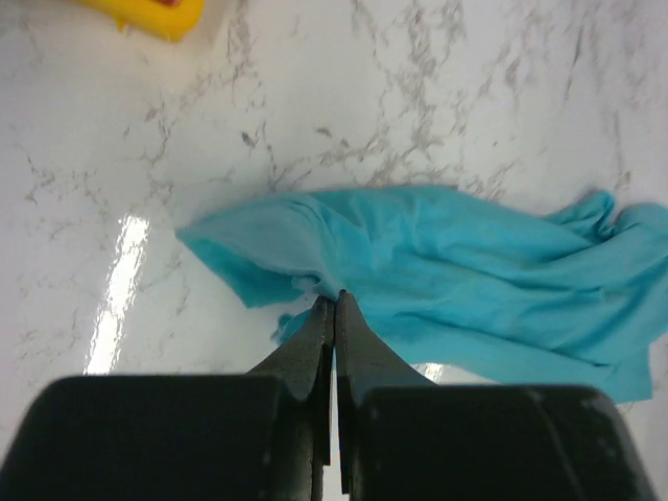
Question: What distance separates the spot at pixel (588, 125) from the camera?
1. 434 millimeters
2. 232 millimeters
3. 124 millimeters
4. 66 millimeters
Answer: 1. 434 millimeters

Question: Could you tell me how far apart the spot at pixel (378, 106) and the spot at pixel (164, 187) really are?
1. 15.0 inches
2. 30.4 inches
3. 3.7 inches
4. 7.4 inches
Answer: 4. 7.4 inches

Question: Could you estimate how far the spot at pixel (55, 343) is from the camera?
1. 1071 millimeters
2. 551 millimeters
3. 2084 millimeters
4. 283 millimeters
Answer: 4. 283 millimeters

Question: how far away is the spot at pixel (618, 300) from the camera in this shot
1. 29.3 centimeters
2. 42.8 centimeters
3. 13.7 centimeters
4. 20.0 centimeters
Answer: 2. 42.8 centimeters

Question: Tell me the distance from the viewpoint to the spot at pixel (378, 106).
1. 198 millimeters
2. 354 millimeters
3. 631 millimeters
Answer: 2. 354 millimeters

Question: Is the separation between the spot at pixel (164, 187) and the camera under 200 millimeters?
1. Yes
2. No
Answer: 2. No

